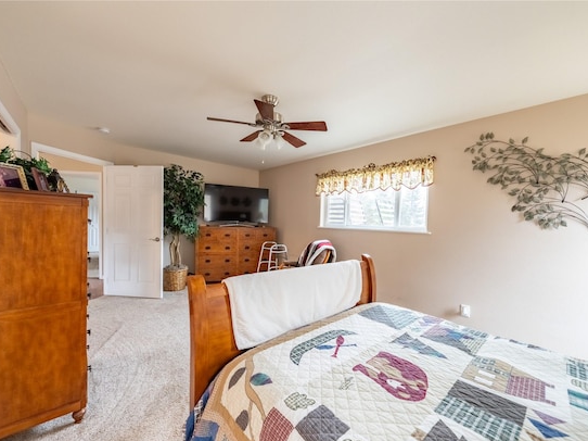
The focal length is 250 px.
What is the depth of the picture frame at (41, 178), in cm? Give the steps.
Edges: (36, 168), (44, 191)
Physical size ≈ 14.4 cm
Size in the image = √((44 − 36)² + (191 − 168)²) = 24 px
Depth = focal length × physical size / size in the image = 250 × 14.4 / 24 = 150.0 cm
